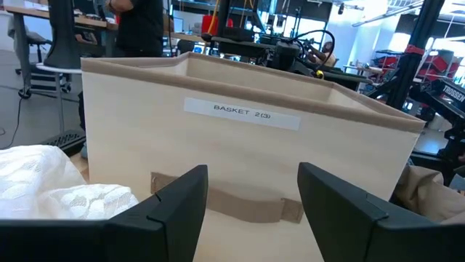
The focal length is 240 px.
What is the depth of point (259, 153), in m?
0.21
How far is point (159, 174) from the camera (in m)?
0.23
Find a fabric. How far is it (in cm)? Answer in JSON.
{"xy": [39, 174], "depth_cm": 15.5}
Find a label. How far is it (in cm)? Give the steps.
Location: (205, 108)
Edges: (184, 104), (299, 123)
Span in pixels = √((299 − 184)² + (123 − 104)²) = 117 px
True span ≈ 9.8 cm
Depth = focal length × true span ÷ span in pixels = 240 × 9.8 ÷ 117 = 20.1 cm
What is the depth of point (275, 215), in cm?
22.9
